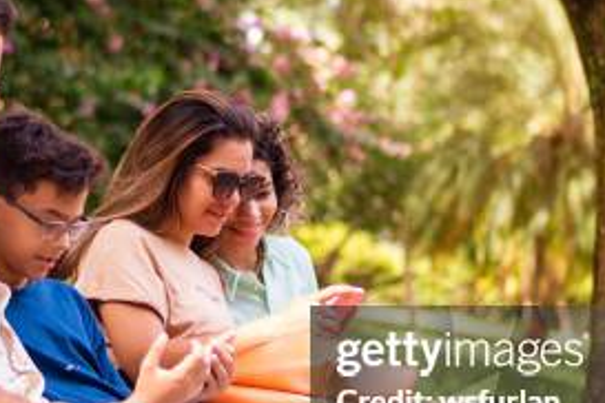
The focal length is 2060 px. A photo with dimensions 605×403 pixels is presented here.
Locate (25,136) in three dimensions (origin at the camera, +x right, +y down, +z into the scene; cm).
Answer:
(-55, -13, 411)

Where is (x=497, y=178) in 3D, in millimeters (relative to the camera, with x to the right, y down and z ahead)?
(2152, -257, 22939)

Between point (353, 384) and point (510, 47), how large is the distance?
21998 millimetres

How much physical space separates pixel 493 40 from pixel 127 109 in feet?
39.2

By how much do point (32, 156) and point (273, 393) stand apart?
2.68 feet

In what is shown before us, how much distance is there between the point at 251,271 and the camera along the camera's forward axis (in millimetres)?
5296

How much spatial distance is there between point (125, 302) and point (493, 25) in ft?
69.3

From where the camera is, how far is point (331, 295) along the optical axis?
4.52 meters

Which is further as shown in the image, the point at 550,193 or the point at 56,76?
the point at 550,193

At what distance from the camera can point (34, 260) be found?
410 centimetres

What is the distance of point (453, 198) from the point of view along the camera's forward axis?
874 inches

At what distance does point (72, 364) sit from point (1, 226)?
32 centimetres

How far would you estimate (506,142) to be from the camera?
25.9 m

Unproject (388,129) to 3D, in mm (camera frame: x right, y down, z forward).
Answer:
(874, -729, 20963)

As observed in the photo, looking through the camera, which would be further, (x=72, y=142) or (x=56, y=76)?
(x=56, y=76)

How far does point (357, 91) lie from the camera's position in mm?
17782

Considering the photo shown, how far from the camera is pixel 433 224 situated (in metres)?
22.3

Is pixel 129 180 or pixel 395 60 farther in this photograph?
pixel 395 60

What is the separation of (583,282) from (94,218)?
64.7 ft

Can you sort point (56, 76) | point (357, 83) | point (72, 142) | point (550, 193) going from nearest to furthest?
point (72, 142) < point (56, 76) < point (357, 83) < point (550, 193)

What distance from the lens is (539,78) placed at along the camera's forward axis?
26.7 metres

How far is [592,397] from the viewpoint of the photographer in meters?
8.38

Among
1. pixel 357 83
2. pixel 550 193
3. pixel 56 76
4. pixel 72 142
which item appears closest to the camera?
pixel 72 142
